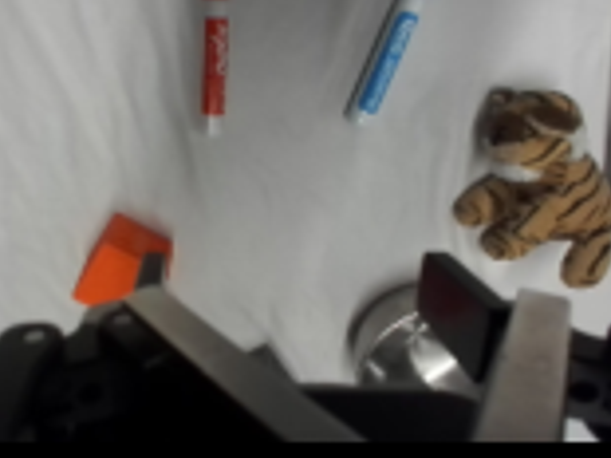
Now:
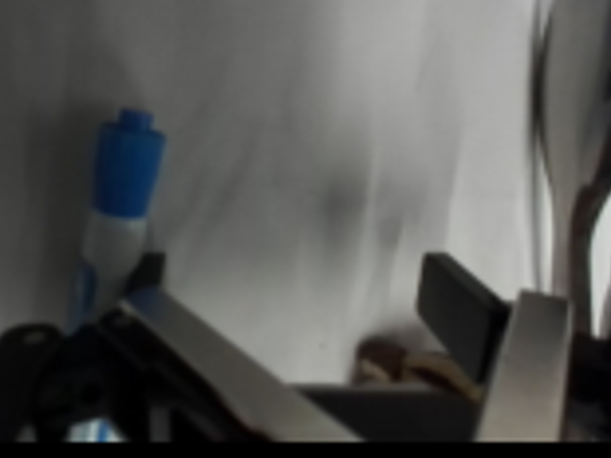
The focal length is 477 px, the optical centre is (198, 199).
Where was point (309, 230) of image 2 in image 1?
[468, 13]
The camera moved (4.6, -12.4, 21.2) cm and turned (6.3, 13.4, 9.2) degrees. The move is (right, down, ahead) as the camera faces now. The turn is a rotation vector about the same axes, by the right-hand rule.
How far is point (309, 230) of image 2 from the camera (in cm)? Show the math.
Same point in image 1: (468, 13)
Lens distortion: small
Without the rotation = (468, 13) rotated by (-6.3, -13.4, -9.2) degrees = (305, 57)
Parallax in y = 57 - 230 = -173 px
Pixels from centre = 57 - 199 = -142 px
Depth = (focal length · move down - pixels from centre · move ahead) / parallax = (477 · (-12.4) - (-142) · 21.2) / (-173) = (-5914.8 - (-3010.4)) / (-173) = -2904.4 / (-173) = 16.8 cm
